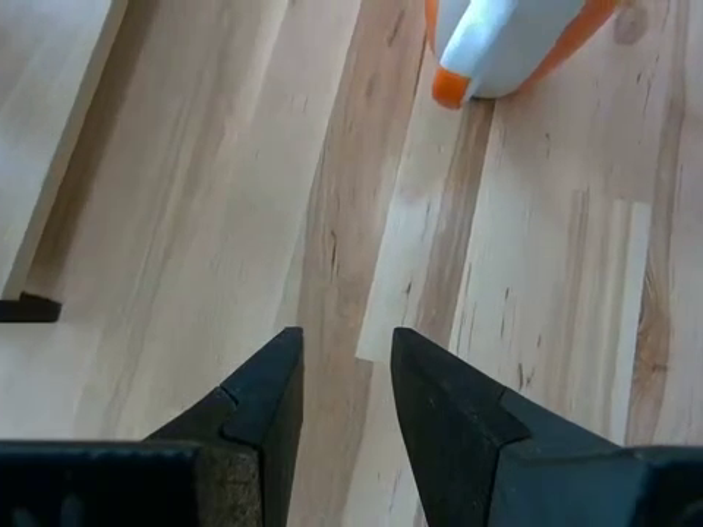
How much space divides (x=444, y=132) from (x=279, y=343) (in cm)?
20.4

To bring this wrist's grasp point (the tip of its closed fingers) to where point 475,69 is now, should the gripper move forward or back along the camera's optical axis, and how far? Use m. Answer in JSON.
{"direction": "forward", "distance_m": 0.080}

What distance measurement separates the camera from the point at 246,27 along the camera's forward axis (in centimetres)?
28.1

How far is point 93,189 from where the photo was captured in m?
0.26

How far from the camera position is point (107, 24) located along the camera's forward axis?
232 millimetres

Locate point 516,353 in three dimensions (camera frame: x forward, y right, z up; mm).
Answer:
(240, 80, -44)

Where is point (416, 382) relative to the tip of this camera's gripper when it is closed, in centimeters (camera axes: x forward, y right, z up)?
(-2.2, 1.1, -0.2)

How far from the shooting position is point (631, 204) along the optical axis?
25.9cm

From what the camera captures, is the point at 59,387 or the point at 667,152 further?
the point at 667,152

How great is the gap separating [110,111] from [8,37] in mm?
59

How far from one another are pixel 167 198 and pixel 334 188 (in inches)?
3.65

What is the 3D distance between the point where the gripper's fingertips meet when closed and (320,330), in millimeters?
133

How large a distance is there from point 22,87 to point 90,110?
47mm

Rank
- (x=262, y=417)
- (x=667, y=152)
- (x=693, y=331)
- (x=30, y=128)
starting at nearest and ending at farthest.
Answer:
(x=262, y=417) < (x=30, y=128) < (x=693, y=331) < (x=667, y=152)

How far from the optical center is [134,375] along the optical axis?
23.4cm

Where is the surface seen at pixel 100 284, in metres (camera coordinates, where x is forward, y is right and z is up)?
(0.244, -0.135, -0.011)

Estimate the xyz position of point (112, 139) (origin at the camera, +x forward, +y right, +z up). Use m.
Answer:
(0.263, -0.138, 0.072)

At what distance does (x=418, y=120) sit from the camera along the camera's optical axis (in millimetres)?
268

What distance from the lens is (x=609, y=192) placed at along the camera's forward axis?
0.852 feet

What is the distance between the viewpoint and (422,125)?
26.8 centimetres

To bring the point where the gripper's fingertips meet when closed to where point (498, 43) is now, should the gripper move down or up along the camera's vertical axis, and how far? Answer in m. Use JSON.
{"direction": "up", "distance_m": 0.105}

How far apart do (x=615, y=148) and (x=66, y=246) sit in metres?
0.30

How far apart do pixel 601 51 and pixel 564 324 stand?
6.18 inches

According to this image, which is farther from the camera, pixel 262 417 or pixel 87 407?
pixel 87 407

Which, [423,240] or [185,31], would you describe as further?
[185,31]

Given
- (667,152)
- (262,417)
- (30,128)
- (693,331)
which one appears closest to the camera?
(262,417)

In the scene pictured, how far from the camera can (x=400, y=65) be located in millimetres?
276
